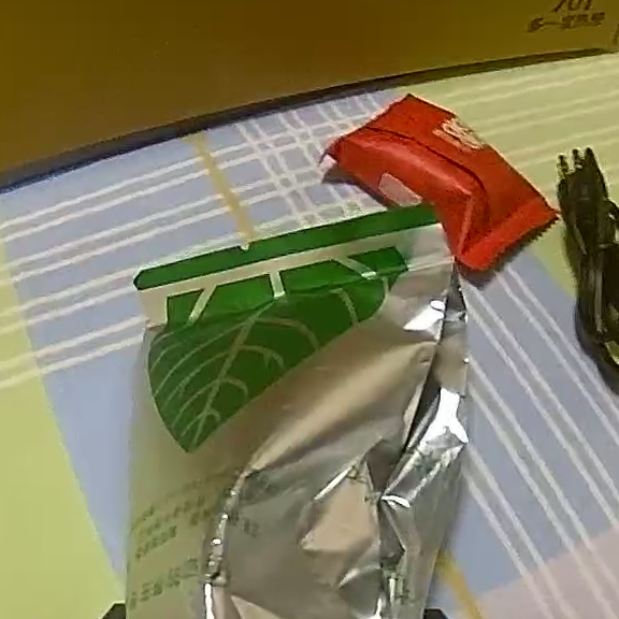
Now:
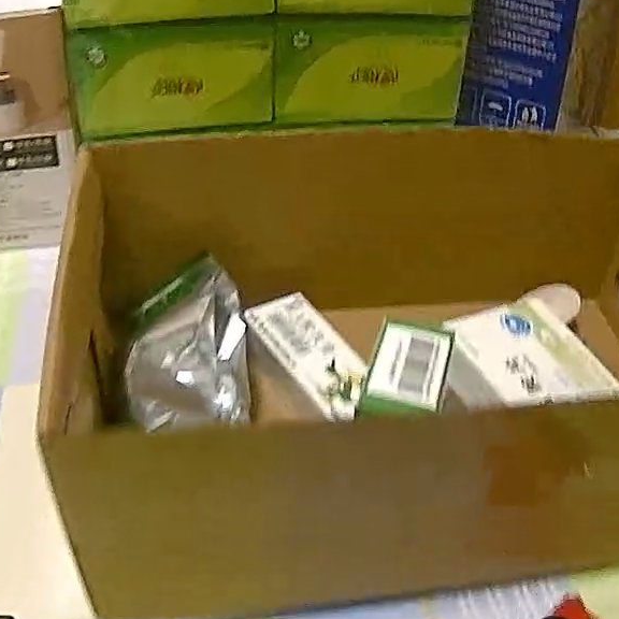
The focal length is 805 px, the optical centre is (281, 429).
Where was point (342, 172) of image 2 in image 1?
out of view
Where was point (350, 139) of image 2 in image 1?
out of view
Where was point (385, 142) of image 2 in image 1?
out of view
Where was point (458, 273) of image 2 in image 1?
out of view
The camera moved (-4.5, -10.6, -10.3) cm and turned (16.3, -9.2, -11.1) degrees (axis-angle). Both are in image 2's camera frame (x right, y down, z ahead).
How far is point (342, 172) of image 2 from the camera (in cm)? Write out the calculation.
Same point in image 1: out of view, so can't triangulate
Depth by eye ≈ 43.8 cm
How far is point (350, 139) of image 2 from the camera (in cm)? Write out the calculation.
Same point in image 1: out of view, so can't triangulate
Depth by eye ≈ 42.3 cm
